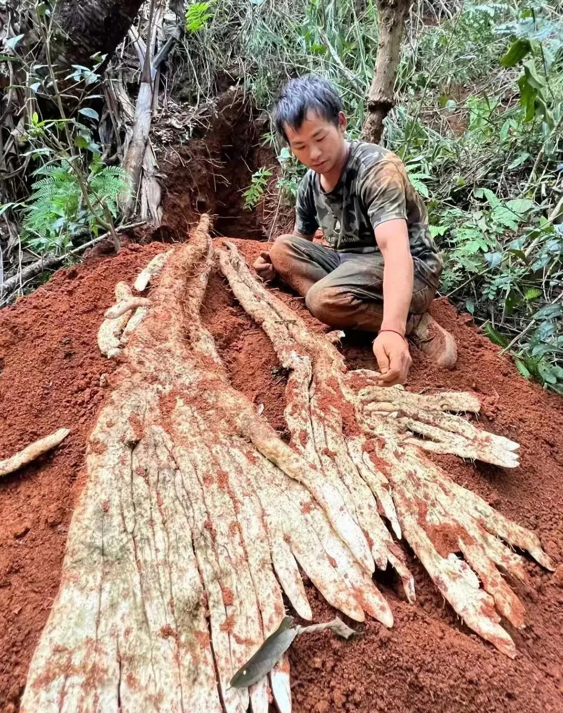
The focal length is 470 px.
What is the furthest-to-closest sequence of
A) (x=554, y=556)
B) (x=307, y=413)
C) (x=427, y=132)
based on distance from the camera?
(x=427, y=132)
(x=307, y=413)
(x=554, y=556)

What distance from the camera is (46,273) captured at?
9.44 ft

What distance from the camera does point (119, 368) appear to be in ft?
5.89

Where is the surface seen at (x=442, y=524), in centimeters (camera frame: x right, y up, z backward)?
(46, -48, -133)

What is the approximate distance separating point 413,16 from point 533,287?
3.25 m

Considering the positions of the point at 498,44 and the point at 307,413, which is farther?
the point at 498,44

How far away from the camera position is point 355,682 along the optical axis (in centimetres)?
100

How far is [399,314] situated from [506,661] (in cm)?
115

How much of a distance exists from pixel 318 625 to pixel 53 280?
2151mm

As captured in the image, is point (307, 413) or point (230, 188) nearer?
point (307, 413)

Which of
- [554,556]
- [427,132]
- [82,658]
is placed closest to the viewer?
[82,658]

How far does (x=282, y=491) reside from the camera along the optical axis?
4.63 ft

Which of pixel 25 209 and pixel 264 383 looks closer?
pixel 264 383

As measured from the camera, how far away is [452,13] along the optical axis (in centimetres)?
421

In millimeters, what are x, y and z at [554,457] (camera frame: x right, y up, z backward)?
(1010, -372, -1726)

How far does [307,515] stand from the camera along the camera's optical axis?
52.7 inches

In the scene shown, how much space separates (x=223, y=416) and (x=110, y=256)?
1.52m

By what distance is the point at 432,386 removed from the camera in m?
1.93

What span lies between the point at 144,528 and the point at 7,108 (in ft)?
10.9

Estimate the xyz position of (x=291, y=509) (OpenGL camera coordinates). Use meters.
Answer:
(0.03, -0.44, -1.35)

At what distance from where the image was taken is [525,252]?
2498 mm

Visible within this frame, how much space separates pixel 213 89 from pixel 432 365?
367cm

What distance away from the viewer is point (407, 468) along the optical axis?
1499 millimetres
